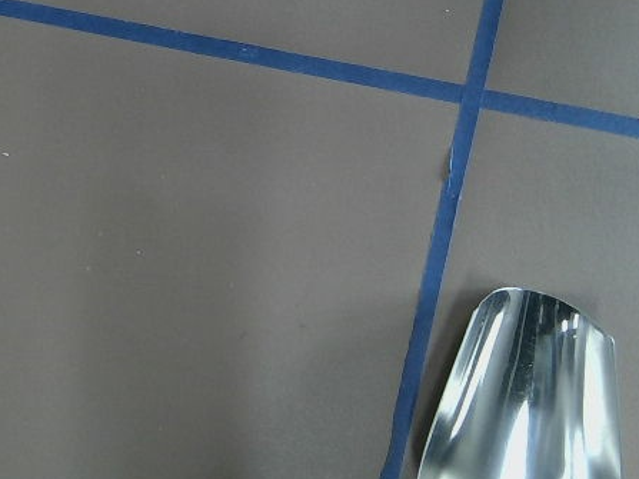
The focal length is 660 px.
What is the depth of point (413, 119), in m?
0.35
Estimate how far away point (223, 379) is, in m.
0.36
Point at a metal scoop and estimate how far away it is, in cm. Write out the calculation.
Pixel: (521, 418)
Endpoints: (436, 410), (616, 410)
Apparent size = 616 - 436 = 180 px
Physical size ≈ 8.9 cm
Distance from the camera = focal length * physical size / apparent size = 660 * 8.9 / 180 = 32.6 cm
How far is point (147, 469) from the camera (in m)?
0.36
